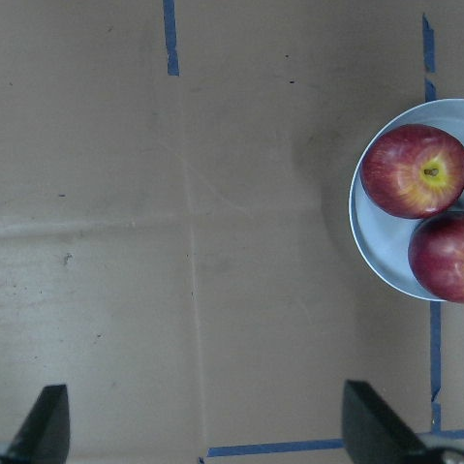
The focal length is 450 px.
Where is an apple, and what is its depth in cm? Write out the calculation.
Location: (414, 172)
Endpoints: (404, 217), (424, 125)
Apparent size = √((424 − 404)² + (217 − 125)²) = 94 px
Real size ≈ 7.5 cm
Depth = focal length × real size / apparent size = 450 × 7.5 / 94 = 35.9 cm
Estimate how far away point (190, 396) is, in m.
0.442
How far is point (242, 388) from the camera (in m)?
0.441
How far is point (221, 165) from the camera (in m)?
0.422
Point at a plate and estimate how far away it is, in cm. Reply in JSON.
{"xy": [382, 235], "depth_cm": 41.7}
